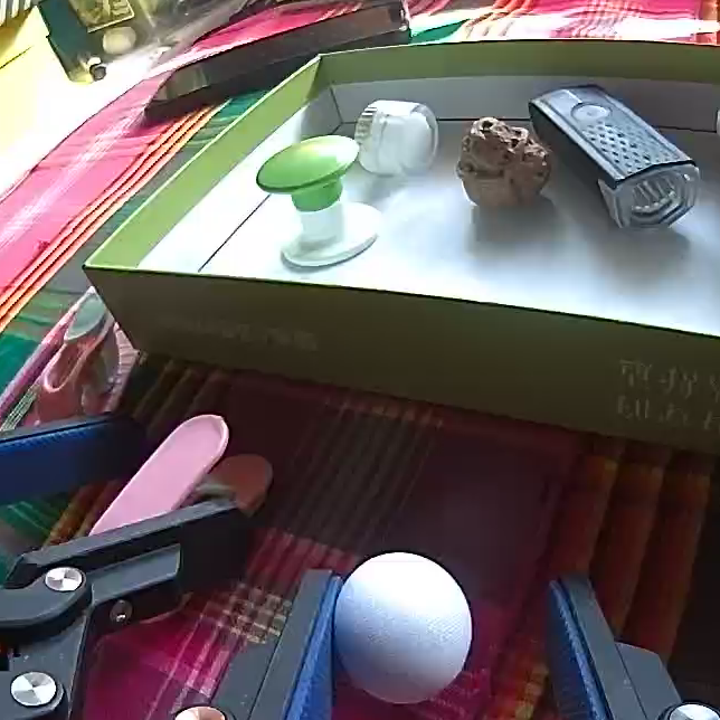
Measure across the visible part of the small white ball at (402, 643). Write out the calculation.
Real size ≈ 2.6 cm
Edge pixels: (402, 552), (402, 703)
Apparent size = 703 - 552 = 151 px
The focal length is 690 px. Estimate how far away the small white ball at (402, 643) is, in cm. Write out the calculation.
Distance from the camera = focal length · real size / apparent size = 690 · 2.6 / 151 = 11.9 cm
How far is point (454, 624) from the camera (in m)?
0.112
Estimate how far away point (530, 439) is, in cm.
15.7
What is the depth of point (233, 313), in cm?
16.7
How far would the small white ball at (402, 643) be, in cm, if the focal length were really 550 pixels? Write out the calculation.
Distance from the camera = focal length · real size / apparent size = 550 · 2.6 / 151 = 9.5 cm
